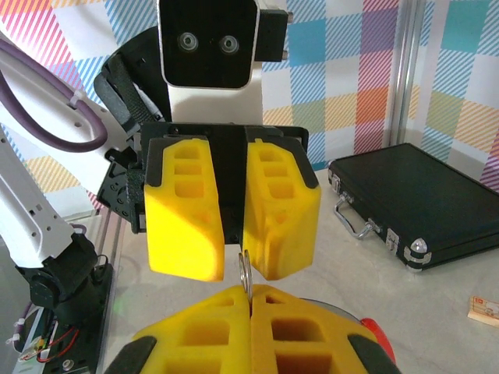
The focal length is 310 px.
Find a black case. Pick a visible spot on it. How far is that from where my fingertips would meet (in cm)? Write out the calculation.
Where the fingertips would meet: at (250, 303), depth ≈ 9.3 cm
Black case: at (433, 216), depth ≈ 48.3 cm
Forward = object depth - fingertip depth = 48.3 - 9.3 = 39.0 cm
Right of the fingertips ≈ 29.8 cm
Down from the fingertips ≈ 1.0 cm
Straight-line distance = √(forward² + right² + down²) = √(39.0² + 29.8² + 1.0²) = 49.1 cm
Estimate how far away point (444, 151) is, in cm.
70.5
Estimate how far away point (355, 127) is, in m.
0.817
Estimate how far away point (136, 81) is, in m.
0.204
